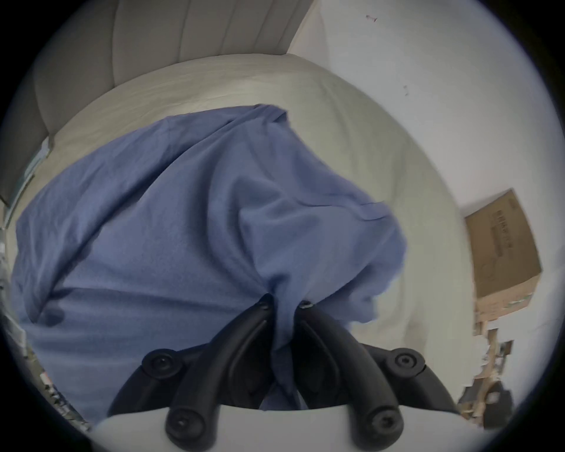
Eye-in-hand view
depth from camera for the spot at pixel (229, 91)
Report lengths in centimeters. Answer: 18.7
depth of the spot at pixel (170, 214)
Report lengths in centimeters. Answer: 9.7
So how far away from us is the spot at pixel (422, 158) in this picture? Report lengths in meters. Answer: 0.509
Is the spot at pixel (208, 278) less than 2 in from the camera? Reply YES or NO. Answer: NO
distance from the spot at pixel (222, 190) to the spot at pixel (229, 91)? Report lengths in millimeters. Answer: 193
